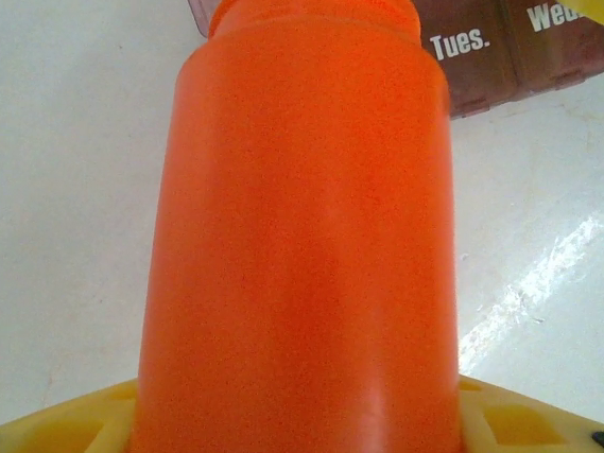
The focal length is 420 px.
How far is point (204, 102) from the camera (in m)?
0.064
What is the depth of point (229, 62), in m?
0.063
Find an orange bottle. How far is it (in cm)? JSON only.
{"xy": [305, 249], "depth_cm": 5.5}
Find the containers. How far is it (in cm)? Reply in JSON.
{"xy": [522, 47], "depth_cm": 12.1}
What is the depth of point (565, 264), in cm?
14.5
